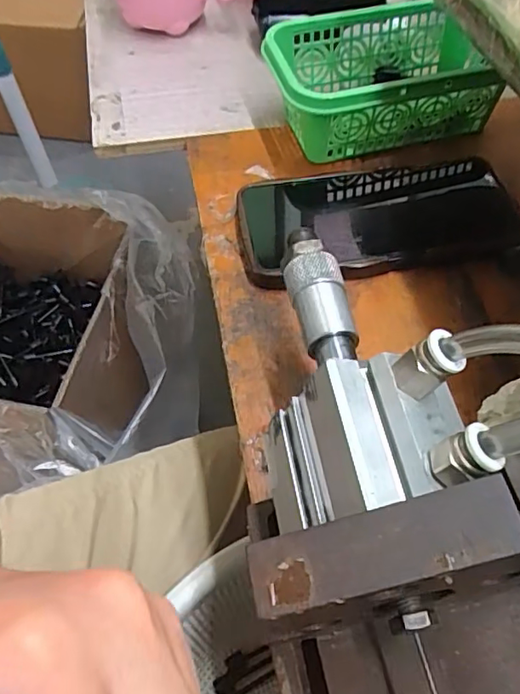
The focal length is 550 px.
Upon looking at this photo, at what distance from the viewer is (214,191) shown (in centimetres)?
36.6

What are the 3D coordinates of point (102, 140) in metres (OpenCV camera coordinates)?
(-0.113, -0.149, 0.408)

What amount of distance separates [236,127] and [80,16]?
114.0cm

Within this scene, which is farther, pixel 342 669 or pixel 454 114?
pixel 454 114

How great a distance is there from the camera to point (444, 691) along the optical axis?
0.17 meters

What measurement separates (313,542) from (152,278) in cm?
52.2

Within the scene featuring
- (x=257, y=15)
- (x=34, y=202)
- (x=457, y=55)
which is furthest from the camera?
(x=34, y=202)

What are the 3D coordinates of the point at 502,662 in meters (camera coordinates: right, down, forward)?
(0.079, 0.102, 0.174)

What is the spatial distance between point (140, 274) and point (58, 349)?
244 mm

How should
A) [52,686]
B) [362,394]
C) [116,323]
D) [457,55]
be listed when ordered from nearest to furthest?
[52,686] < [362,394] < [457,55] < [116,323]

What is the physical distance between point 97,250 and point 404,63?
20.98 inches

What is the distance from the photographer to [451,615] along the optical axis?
184 millimetres

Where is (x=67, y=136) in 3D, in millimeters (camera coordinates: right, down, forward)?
(-522, -572, 1548)

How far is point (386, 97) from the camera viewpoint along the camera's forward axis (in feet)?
1.09

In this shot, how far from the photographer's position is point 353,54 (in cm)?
39.4

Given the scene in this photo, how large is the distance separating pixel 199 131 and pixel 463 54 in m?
0.20

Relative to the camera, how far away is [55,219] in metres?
0.78

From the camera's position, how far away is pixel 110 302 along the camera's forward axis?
0.66 m

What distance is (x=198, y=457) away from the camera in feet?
1.46

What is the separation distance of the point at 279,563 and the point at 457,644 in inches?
3.25

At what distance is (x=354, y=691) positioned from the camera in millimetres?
184

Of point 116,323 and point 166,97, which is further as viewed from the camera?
point 116,323

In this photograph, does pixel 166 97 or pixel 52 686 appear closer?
pixel 52 686
